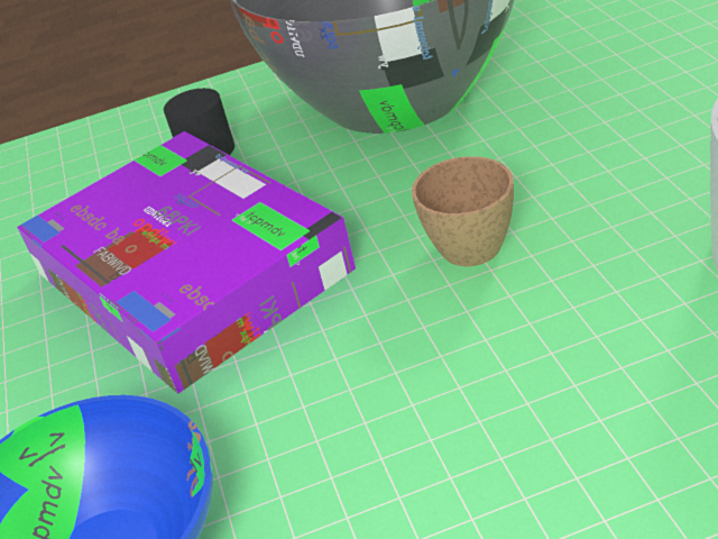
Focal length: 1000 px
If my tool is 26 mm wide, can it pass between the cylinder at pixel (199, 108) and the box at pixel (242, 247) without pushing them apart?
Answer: no
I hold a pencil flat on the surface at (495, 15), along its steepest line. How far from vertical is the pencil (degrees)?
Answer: 16
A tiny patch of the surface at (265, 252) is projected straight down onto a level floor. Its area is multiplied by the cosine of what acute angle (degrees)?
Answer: 0
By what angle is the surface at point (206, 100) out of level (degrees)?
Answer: 0
